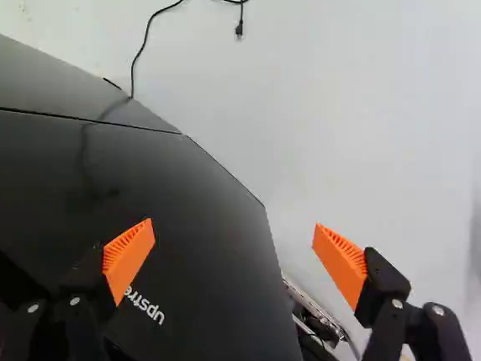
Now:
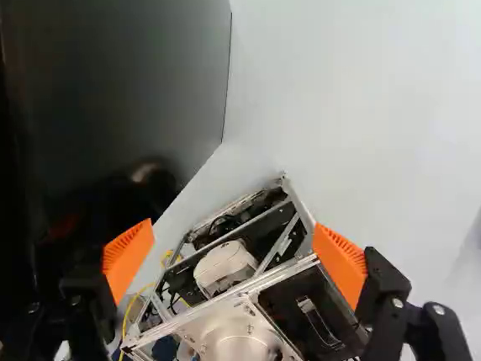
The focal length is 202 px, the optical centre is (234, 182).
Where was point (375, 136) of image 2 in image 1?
[338, 205]
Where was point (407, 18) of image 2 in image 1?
[334, 108]
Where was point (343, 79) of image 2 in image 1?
[294, 165]
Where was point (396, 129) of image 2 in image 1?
[355, 195]
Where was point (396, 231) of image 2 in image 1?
hidden
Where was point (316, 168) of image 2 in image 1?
[294, 243]
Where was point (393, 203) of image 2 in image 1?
hidden
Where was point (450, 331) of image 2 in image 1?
on the gripper
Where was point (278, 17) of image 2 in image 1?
[227, 131]
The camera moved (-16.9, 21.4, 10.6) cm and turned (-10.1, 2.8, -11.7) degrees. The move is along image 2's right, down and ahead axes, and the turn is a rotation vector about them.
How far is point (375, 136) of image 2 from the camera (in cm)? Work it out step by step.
Same point in image 1: (338, 205)
Lens distortion: small
Corrected for the turn = (338, 205) rotated by (10.1, -2.8, 11.7) degrees = (322, 188)
Shift in x = 322 - 375 = -53 px
Pixels from centre = 322 - 234 = 88 px
Depth = (focal length * move right - pixels from centre * move ahead) / shift = (202 * (-16.9) - 88 * 10.6) / (-53) = (-3413.8 - 932.8) / (-53) = -4346.6 / (-53) = 82.0 cm
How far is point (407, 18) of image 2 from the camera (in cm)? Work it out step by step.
Same point in image 1: (334, 108)
Lens distortion: too large to triangulate
Depth by eye: about 67.7 cm
